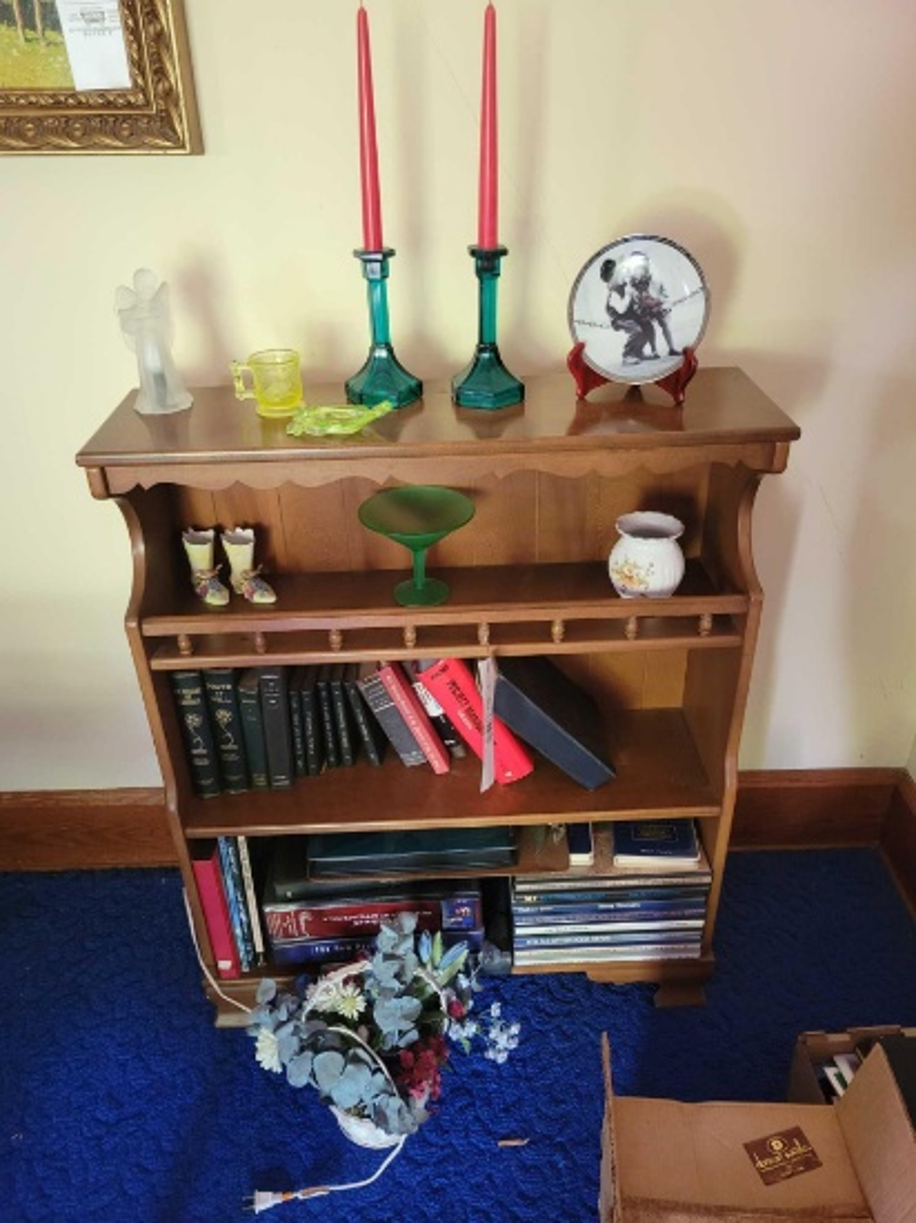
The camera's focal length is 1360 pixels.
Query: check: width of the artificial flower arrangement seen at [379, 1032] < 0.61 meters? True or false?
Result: true
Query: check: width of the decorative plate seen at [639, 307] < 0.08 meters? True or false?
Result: false
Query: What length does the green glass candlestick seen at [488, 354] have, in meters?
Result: about 0.18 meters
